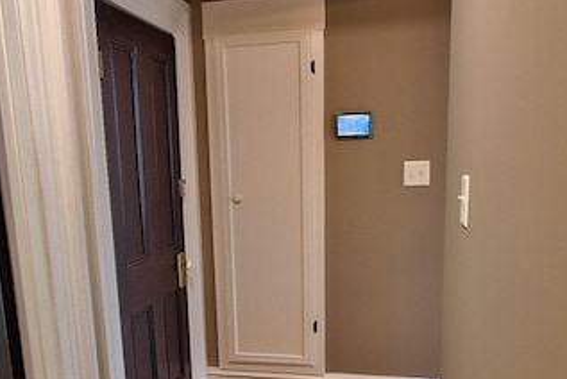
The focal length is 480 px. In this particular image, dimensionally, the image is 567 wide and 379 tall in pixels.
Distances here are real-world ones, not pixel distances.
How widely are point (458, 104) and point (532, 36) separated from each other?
0.75 meters

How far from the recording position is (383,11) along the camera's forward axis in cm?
270

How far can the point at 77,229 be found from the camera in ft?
5.54

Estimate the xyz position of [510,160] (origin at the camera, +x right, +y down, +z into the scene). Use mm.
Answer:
(405, -44, 913)

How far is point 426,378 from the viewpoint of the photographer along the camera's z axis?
2.67 meters

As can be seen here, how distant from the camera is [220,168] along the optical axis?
2.81 metres

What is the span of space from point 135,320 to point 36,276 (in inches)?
26.6

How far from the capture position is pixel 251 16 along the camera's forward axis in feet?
9.11

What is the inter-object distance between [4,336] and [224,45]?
6.19 feet

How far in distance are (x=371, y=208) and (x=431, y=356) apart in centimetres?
90

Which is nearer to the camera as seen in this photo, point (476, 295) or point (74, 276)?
point (476, 295)

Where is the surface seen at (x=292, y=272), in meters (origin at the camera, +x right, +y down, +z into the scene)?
(0.05, 0.50, 2.77)

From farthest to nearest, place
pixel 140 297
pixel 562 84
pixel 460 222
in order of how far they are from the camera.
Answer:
pixel 140 297 > pixel 460 222 > pixel 562 84

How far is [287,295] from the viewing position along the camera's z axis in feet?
9.11

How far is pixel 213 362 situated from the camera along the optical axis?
113 inches

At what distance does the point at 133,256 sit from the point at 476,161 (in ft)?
5.03

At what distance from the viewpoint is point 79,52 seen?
71.0 inches

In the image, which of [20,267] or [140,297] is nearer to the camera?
[20,267]

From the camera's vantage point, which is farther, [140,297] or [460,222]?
[140,297]

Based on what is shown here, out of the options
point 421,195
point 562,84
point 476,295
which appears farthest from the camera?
point 421,195

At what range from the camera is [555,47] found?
0.71m

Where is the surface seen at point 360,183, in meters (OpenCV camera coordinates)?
(0.42, -0.01, 2.74)

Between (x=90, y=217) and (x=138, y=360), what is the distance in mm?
785
